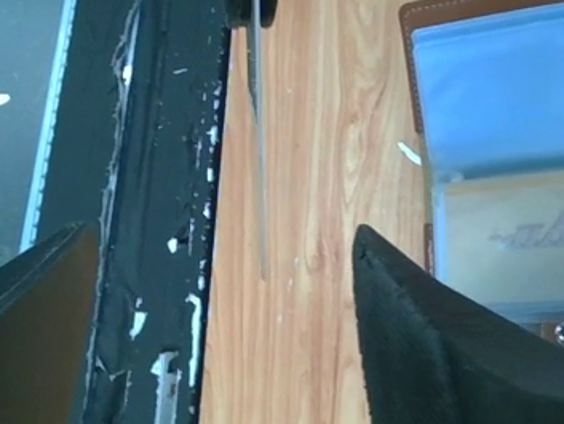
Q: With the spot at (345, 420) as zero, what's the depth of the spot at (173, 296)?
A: The distance from the camera to the spot at (173, 296) exceeds that to the spot at (345, 420) by 53 mm.
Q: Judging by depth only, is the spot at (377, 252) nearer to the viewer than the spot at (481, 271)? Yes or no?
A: Yes.
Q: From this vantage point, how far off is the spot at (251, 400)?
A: From where the picture was taken, the spot at (251, 400) is about 328 mm away.
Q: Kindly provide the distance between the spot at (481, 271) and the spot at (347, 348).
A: A straight line from the spot at (481, 271) to the spot at (347, 348) would be 70 mm long.
